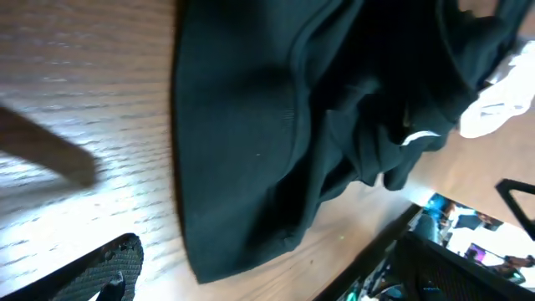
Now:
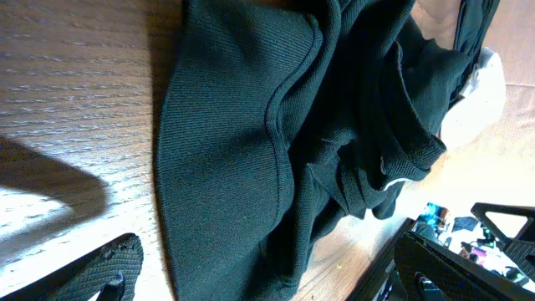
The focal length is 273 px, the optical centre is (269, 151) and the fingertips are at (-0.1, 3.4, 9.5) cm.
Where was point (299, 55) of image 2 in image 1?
out of view
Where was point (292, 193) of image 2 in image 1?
[307, 141]
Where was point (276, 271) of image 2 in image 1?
[282, 220]
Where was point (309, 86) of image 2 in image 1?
[339, 27]
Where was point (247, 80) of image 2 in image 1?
[271, 10]
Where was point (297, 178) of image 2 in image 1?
[314, 126]
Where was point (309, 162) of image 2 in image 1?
[329, 109]
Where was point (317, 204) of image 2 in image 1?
[330, 159]
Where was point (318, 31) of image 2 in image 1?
out of view
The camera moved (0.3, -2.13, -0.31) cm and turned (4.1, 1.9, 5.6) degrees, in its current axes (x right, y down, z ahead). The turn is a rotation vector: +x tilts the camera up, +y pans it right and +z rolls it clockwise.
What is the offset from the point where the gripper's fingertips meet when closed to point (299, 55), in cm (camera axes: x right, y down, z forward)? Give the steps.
Match in image 1: out of view, so can't triangulate
Depth ≈ 12.9 cm
Right of the camera = (x - centre x) × depth / focal length = (299 - 269) × 12.9 / 273 = 1.4 cm
Down from the camera = (y - centre y) × depth / focal length = (55 - 151) × 12.9 / 273 = -4.5 cm
From the fingertips = (right, down, depth) - fingertips = (1.4, -4.5, 12.9) - (-0.1, 3.4, 9.5) = (1.5, -7.9, 3.4) cm
Between the fingers? no
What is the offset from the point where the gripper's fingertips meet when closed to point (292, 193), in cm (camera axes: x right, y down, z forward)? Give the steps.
Match in image 1: (307, 141)
Lens distortion: small
With the camera's turn undone = (307, 141) rotated by (-4.1, -1.9, -5.6) degrees = (298, 157)
Parallax in y = 157 - 193 = -36 px
Pixels from centre = 157 - 151 = 6 px
Depth = (focal length × move down - pixels from centre × move ahead) / parallax = (273 × (-2.13) - 6 × (-0.31)) / (-36) = (-581.49 - (-1.86)) / (-36) = -579.63 / (-36) = 16.1 cm
Right of the camera = (x - centre x) × depth / focal length = (292 - 269) × 16.1 / 273 = 1.4 cm
Down from the camera = (y - centre y) × depth / focal length = (193 - 151) × 16.1 / 273 = 2.5 cm
From the fingertips = (right, down, depth) - fingertips = (1.4, 2.5, 16.1) - (-0.1, 3.4, 9.5) = (1.5, -0.9, 6.6) cm
Between the fingers? no
